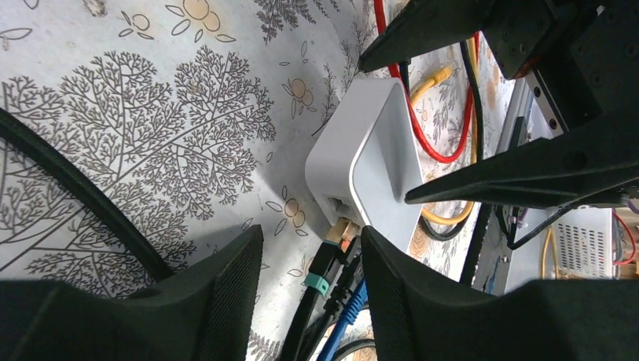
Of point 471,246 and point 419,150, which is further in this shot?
point 471,246

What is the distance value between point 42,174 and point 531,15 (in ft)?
0.690

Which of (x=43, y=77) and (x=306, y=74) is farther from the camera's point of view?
(x=306, y=74)

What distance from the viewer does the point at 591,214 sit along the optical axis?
707 millimetres

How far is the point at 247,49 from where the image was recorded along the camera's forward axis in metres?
0.150

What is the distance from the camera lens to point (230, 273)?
9.4 cm

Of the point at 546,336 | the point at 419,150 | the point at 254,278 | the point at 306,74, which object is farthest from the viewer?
the point at 419,150

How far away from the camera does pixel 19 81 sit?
0.301 ft

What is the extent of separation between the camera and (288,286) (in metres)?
0.166

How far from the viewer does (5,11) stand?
3.55 inches

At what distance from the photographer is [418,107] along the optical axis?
0.277 m

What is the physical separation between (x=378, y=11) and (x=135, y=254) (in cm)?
19.5

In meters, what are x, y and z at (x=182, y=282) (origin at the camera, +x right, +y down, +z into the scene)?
(-0.033, 0.025, 0.081)

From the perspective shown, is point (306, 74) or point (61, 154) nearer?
point (61, 154)

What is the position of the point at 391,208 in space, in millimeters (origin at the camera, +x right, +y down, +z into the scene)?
(36, 14, 171)

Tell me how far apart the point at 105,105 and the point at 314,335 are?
13.3 centimetres

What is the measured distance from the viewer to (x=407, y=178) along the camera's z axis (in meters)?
0.187

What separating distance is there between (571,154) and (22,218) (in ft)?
0.600

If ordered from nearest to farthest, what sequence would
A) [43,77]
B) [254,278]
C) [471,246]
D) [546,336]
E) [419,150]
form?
[546,336], [43,77], [254,278], [419,150], [471,246]

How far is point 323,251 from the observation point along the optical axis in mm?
149

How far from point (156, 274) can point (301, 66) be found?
0.390 feet

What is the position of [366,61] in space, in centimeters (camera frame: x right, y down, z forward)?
(2.8, -7.2, 20.5)

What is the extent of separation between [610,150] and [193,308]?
0.141m
